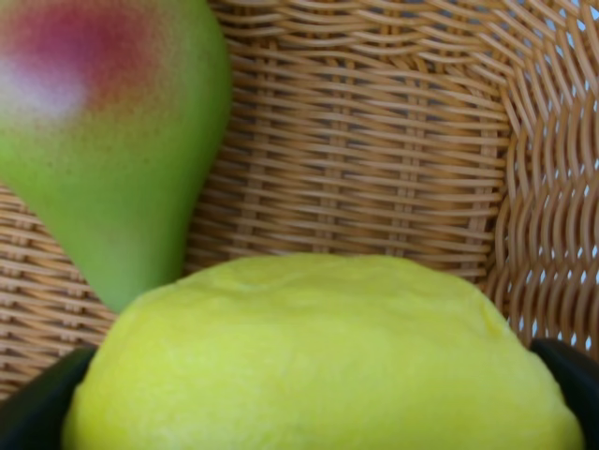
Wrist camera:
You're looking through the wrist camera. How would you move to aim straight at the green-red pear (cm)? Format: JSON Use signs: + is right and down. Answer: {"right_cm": -4.6, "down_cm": -4.0}
